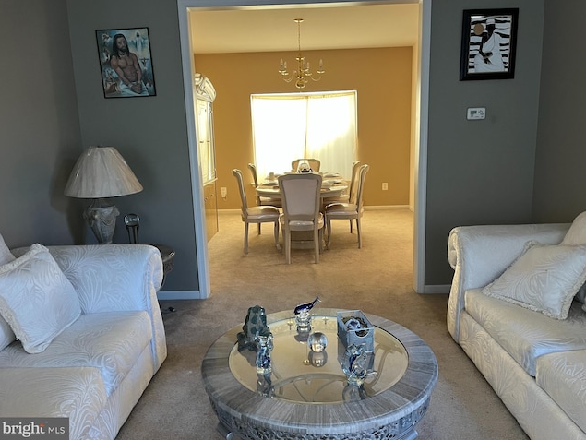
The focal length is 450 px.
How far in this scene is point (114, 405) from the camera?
6.19ft

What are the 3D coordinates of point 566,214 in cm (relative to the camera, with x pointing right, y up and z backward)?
(180, 4, -295)

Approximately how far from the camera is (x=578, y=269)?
2.05 m

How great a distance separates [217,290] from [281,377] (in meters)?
2.20

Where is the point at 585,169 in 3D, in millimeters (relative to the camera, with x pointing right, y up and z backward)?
(1782, 309, -2734)

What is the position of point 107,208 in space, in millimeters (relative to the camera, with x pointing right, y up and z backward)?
(-1226, 73, -2966)

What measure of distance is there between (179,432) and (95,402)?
480mm

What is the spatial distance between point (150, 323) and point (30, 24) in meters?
2.04

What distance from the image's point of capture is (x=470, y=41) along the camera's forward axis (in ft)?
10.5

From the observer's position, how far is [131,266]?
2.32 meters

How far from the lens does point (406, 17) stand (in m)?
4.97

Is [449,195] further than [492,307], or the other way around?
[449,195]

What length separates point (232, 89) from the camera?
6.95 meters

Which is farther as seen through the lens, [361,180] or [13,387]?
[361,180]

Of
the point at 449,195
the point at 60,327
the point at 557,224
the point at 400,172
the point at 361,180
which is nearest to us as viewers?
the point at 60,327

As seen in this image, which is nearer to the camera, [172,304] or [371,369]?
[371,369]

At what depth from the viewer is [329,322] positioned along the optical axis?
2.11 metres

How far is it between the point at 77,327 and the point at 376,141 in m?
5.72

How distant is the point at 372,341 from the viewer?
71.7 inches

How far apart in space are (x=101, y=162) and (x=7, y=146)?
1.66ft

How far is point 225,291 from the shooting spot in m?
3.73

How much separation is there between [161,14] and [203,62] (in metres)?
3.83

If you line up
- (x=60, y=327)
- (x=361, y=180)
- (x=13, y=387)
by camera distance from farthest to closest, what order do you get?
(x=361, y=180)
(x=60, y=327)
(x=13, y=387)
